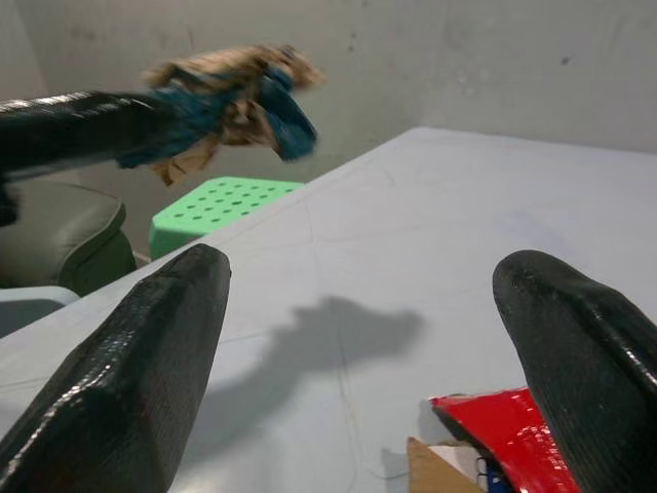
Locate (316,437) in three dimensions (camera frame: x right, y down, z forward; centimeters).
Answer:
(-0.4, 9.5, 20.1)

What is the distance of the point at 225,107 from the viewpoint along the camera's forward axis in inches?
8.41

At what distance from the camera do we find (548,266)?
0.086m

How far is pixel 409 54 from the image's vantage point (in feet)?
2.645

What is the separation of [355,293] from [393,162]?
0.328 metres

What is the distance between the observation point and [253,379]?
233 mm

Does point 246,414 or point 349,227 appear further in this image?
point 349,227

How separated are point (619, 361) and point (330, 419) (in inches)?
6.70

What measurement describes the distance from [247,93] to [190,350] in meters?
0.171

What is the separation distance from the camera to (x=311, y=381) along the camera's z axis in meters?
0.232

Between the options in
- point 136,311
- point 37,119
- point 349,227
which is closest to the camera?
point 136,311

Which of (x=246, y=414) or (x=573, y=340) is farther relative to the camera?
(x=246, y=414)

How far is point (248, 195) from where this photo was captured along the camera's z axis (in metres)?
0.842

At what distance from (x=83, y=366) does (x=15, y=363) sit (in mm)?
244

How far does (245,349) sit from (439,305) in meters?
0.136

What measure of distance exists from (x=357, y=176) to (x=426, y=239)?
7.29 inches

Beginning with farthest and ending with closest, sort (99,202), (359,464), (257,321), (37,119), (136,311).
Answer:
(99,202), (257,321), (359,464), (37,119), (136,311)

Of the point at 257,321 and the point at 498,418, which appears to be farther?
the point at 257,321

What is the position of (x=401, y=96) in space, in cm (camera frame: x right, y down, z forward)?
(15.3, -29.0, 83.6)

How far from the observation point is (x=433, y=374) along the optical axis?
0.236m

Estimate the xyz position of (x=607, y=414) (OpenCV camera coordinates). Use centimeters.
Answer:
(4.4, 2.7, 6.4)

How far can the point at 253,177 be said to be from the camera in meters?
1.027

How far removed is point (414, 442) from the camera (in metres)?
0.180
